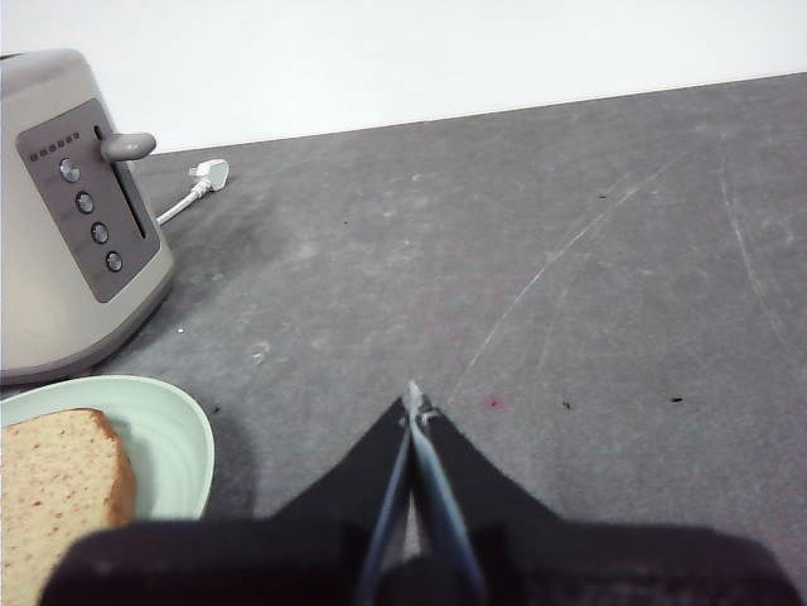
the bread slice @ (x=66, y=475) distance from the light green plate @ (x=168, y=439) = 4.9 centimeters
